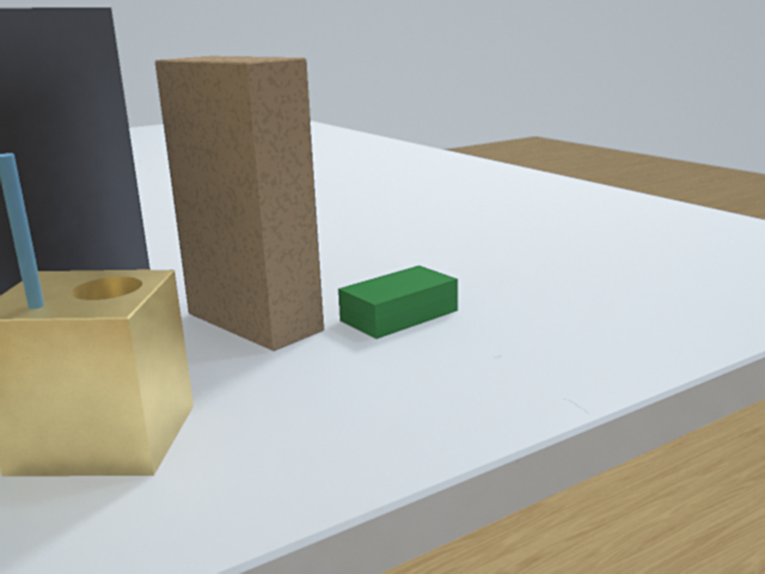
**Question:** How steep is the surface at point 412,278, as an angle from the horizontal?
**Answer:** 0°

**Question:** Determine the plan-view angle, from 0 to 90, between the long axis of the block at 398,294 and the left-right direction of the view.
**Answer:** 38°

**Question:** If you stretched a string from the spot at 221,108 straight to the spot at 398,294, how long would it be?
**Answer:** 14 centimetres

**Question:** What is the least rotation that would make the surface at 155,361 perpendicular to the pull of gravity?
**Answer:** 90°

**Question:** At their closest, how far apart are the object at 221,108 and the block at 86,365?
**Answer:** 7 centimetres

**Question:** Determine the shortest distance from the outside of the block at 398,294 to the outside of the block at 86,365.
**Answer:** 11 centimetres

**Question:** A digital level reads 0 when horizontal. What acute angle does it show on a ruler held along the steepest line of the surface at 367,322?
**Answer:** 90°

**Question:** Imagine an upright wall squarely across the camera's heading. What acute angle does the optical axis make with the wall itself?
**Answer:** 70°

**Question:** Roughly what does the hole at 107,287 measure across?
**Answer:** 3 centimetres

